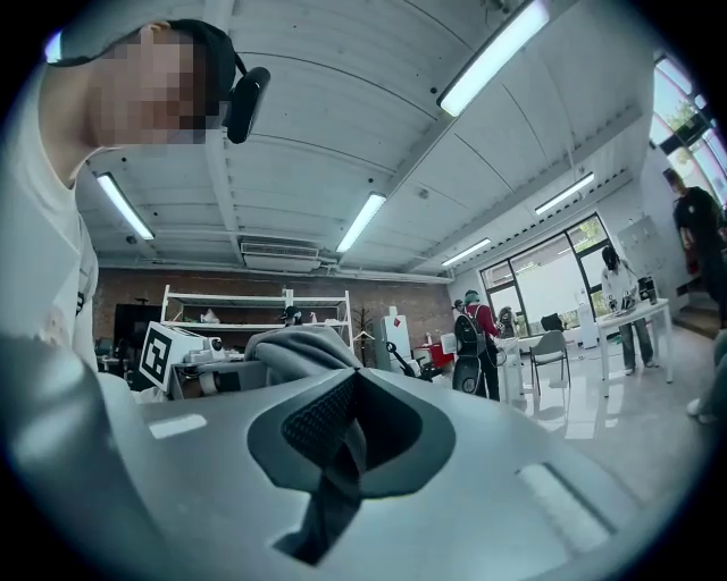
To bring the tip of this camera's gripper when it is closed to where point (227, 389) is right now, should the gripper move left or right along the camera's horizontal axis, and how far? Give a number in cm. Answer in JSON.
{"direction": "left", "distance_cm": 15.1}

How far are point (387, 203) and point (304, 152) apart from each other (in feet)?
4.268

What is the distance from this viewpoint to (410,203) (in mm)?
2343

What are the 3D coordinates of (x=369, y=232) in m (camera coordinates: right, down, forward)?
(0.125, -0.951, 2.957)

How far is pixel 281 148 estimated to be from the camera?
1324 mm

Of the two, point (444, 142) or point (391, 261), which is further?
point (391, 261)

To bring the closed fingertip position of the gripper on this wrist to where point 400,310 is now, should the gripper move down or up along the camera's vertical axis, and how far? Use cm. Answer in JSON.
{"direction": "down", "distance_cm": 56.6}

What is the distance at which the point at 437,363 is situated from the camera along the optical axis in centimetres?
343.1

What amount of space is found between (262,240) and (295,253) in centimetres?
61.2

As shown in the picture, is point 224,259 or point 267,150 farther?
point 224,259

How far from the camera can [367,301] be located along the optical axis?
395.2cm

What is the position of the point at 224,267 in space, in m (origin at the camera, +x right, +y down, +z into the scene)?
(-2.596, -0.352, 2.726)

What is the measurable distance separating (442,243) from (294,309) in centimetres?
317.7

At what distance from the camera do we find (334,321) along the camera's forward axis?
2906mm

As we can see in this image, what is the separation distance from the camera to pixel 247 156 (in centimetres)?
129.9

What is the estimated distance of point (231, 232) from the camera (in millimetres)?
2059

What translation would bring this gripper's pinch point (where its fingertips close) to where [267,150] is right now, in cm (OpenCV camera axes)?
(-92.8, -138.9, 120.1)

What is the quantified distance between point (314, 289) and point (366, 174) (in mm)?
2435

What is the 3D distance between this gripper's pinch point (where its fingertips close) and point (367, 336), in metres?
3.208

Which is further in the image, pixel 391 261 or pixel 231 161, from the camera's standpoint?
pixel 391 261

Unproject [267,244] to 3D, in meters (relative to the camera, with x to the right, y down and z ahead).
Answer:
(-1.540, -0.672, 2.552)

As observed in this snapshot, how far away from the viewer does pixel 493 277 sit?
168.20 inches

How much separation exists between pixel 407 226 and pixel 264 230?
2.388 metres

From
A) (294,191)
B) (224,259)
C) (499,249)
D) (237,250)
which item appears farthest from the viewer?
(499,249)

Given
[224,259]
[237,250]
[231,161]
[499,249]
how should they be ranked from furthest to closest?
[499,249]
[224,259]
[237,250]
[231,161]

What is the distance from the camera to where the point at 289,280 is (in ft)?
10.951

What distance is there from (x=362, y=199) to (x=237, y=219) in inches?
72.59
